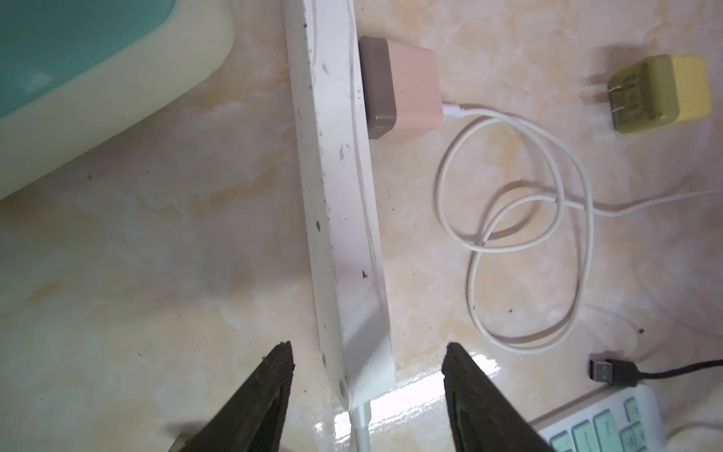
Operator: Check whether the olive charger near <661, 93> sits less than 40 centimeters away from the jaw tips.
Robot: Yes
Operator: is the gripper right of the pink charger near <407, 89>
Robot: No
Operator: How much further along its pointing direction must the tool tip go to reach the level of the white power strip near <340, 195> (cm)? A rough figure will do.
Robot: 4 centimeters
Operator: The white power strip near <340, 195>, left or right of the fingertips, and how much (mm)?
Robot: Left: 11 millimeters
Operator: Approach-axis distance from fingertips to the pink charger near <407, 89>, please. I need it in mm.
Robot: 78 millimeters
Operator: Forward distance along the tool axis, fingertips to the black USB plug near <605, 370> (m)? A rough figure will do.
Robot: 0.05 meters
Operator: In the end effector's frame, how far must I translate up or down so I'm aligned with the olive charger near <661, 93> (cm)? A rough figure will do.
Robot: Up: 8 centimeters
